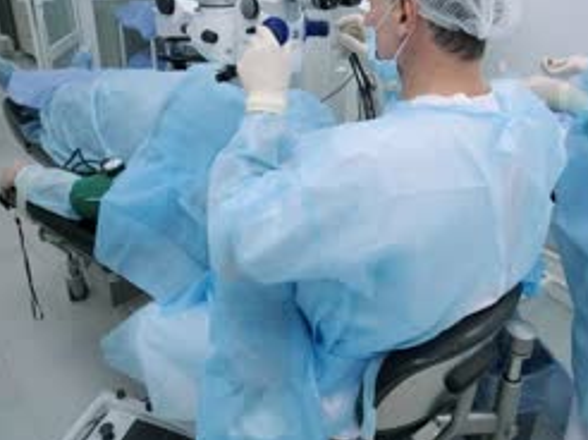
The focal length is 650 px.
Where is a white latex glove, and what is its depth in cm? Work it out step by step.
Position in the image: (266, 72)
Edge pixels: (264, 27), (266, 111)
Span in the image = √((266 − 264)² + (111 − 27)²) = 84 px
Actual span ≈ 14.8 cm
Distance = focal length × actual span ÷ span in the image = 650 × 14.8 ÷ 84 = 114.5 cm
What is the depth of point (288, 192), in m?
0.983
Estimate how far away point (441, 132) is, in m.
0.999
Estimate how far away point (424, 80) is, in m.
1.126
